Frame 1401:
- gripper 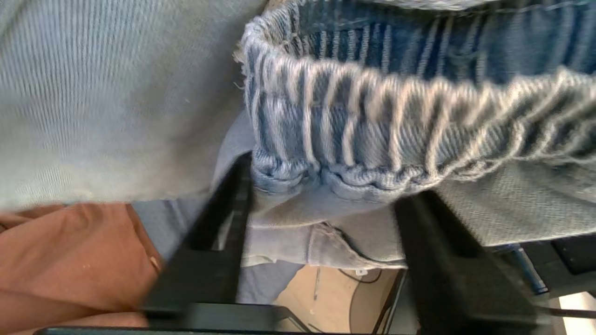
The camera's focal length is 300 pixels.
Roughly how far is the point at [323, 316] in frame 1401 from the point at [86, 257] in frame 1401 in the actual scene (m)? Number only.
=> 1.031
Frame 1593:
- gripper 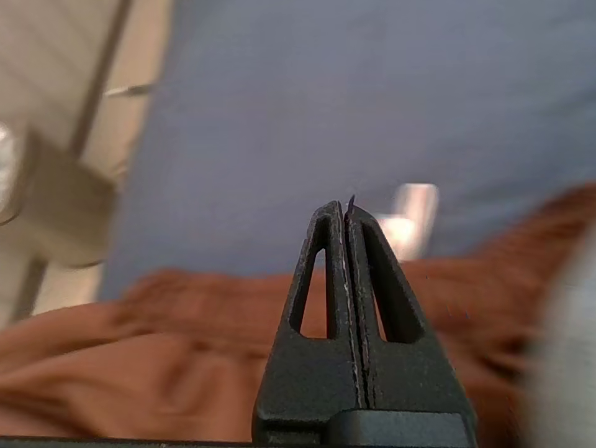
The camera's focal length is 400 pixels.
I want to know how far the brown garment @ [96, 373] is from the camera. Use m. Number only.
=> 0.203
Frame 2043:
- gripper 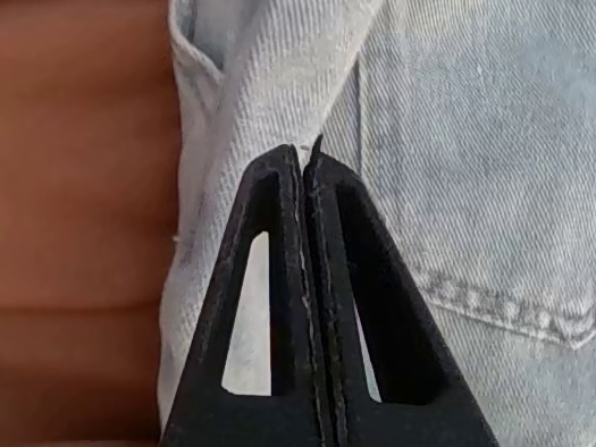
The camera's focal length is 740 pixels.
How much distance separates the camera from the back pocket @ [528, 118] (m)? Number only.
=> 0.231
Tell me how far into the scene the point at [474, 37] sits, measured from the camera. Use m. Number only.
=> 0.226
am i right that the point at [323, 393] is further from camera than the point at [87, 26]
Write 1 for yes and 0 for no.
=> 0
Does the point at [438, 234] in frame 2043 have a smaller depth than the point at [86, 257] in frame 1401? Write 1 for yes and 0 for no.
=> 1
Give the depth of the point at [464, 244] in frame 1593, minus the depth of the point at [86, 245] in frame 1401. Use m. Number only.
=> -0.088
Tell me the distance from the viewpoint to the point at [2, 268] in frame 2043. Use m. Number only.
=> 0.200
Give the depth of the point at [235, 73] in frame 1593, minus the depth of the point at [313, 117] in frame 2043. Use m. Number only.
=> 0.191
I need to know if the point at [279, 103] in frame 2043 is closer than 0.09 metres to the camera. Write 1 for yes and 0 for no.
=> 0
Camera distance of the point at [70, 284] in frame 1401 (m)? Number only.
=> 0.298
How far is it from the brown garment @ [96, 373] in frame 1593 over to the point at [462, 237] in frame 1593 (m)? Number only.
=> 0.210
